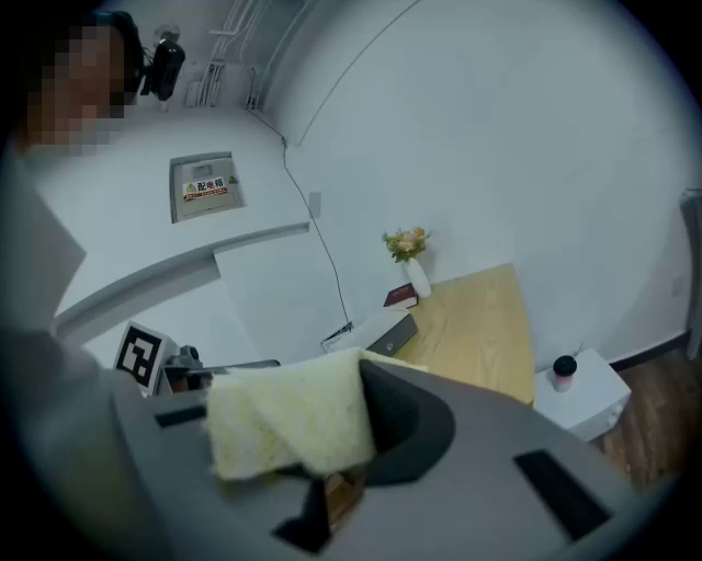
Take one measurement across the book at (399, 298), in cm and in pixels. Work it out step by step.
Real size ≈ 15.3 cm
Edge pixels: (384, 306), (415, 292)
Apparent size = √((415 − 384)² + (306 − 292)²) = 34 px
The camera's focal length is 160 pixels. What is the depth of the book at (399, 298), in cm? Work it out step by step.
Depth = focal length × real size ÷ apparent size = 160 × 15.3 ÷ 34 = 72.0 cm
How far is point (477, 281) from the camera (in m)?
0.58
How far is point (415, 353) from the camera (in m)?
0.40
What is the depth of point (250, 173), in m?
0.93
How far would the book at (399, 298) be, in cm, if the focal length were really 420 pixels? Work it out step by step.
Depth = focal length × real size ÷ apparent size = 420 × 15.3 ÷ 34 = 189.0 cm
